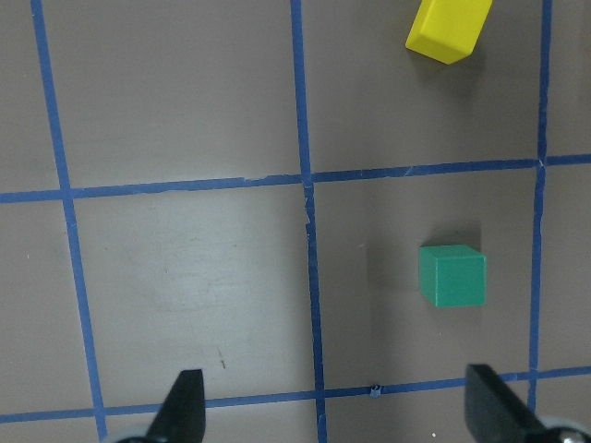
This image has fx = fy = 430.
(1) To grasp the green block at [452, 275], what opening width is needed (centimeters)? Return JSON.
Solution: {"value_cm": 6.5}
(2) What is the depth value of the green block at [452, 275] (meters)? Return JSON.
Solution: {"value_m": 0.405}
